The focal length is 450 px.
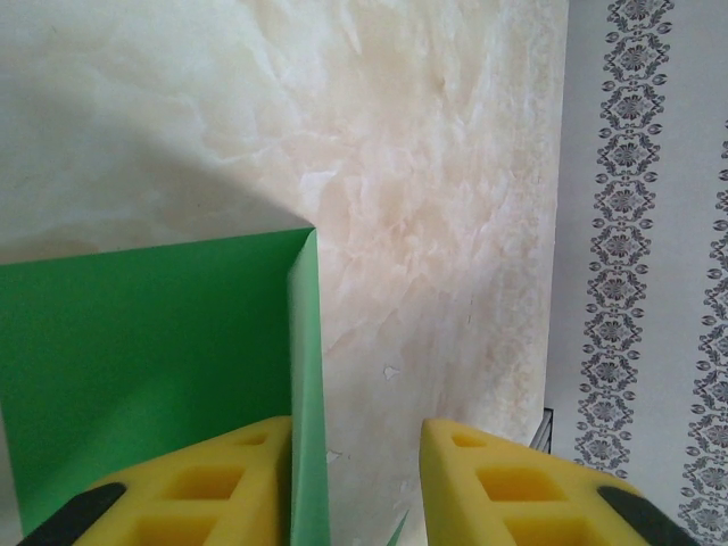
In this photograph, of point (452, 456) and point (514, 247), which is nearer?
point (452, 456)

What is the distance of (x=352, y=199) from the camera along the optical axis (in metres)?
0.178

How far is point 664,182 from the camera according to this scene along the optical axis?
1.832ft

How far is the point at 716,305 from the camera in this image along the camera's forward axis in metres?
0.546

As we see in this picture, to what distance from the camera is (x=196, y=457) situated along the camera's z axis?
0.073 metres

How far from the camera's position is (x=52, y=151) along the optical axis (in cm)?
8.8

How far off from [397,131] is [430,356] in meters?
0.128

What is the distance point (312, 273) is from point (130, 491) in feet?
0.338

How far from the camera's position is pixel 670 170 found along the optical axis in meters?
0.553

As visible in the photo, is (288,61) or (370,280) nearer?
(288,61)

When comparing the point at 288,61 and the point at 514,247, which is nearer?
the point at 288,61

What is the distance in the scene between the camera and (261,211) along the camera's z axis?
0.137m

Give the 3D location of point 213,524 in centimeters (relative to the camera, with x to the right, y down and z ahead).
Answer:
(-1.8, 3.2, 5.7)

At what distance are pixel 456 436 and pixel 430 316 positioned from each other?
175 mm

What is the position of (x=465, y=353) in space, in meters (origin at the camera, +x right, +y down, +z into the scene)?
(0.076, 0.053, 0.311)

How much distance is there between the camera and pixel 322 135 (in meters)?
0.159

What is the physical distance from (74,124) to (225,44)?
0.049 metres
